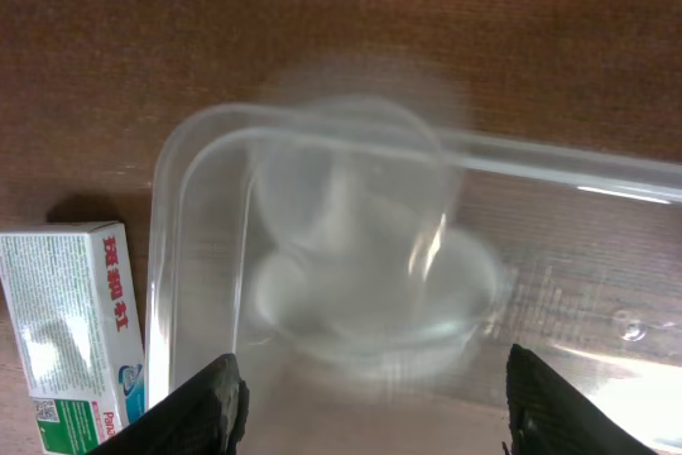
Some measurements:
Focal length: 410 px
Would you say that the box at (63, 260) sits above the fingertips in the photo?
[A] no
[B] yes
B
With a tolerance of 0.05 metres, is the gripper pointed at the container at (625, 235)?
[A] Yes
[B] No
B
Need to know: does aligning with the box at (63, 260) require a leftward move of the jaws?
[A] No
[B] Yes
B
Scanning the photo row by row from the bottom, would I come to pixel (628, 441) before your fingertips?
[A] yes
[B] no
A
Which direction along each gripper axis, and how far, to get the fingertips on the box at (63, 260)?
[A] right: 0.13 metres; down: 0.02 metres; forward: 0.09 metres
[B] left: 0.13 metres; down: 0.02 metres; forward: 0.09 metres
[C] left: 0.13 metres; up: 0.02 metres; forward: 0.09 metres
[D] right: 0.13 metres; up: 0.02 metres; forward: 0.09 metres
B
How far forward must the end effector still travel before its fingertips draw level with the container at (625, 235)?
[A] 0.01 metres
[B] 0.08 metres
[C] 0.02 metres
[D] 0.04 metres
B
